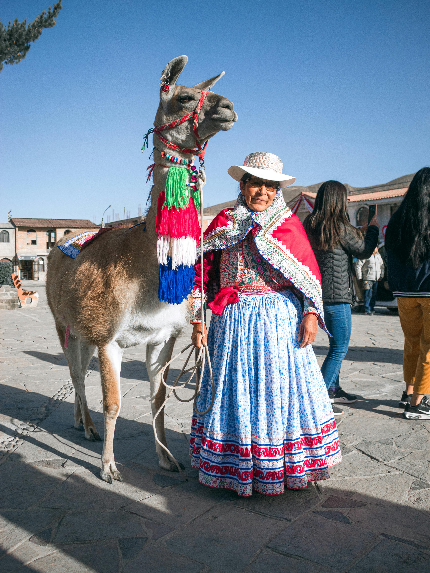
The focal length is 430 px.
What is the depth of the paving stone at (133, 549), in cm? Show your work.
Edge pixels: (118, 540), (146, 540)
Physical size ≈ 13.1 cm
Apparent size = 146 - 118 = 28 px
Depth = focal length × physical size / apparent size = 430 × 13.1 / 28 = 201.2 cm
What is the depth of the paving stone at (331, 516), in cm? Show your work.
Edge pixels: (312, 511), (350, 521)
Physical size ≈ 19.8 cm
Apparent size = √((350 - 312)² + (521 - 511)²) = 39 px
Depth = focal length × physical size / apparent size = 430 × 19.8 / 39 = 218.3 cm
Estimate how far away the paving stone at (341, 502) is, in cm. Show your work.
Edge pixels: (324, 502), (366, 504)
Physical size ≈ 22.8 cm
Apparent size = √((366 - 324)² + (504 - 502)²) = 42 px
Depth = focal length × physical size / apparent size = 430 × 22.8 / 42 = 233.4 cm
